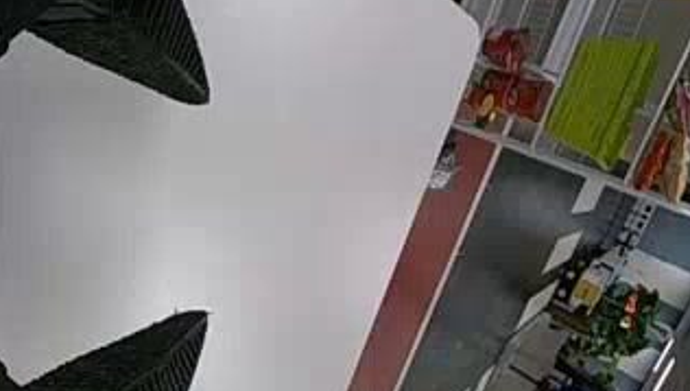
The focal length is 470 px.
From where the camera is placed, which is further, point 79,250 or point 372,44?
point 372,44

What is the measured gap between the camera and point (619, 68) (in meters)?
1.25

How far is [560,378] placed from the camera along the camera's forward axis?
8711 mm

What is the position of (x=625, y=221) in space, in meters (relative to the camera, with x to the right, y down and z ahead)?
(6.217, 0.576, 9.894)

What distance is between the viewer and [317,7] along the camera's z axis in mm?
327

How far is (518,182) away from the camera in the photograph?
3.77 metres

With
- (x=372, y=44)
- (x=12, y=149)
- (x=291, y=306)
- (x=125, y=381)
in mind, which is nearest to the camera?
(x=125, y=381)

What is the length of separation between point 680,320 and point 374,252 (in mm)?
11185

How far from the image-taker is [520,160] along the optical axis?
3613mm

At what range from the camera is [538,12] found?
5.771 feet

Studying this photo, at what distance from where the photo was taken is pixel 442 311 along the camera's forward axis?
3597 mm

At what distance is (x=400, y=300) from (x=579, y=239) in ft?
18.57

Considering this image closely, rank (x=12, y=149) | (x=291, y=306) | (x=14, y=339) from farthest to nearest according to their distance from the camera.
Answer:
(x=291, y=306) → (x=14, y=339) → (x=12, y=149)

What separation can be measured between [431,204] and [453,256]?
0.40 metres

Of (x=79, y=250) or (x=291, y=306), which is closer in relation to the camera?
(x=79, y=250)

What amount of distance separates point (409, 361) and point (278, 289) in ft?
10.52

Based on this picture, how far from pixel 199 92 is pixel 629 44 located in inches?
54.79

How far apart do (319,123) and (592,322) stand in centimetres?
968.3

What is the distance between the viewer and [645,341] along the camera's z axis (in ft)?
27.00

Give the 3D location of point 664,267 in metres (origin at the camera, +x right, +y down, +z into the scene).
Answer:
(6.733, 1.514, 9.280)

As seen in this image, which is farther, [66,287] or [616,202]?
[616,202]

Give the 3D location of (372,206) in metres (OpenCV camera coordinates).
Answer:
(0.029, 0.011, 0.486)

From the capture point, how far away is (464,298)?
12.761ft
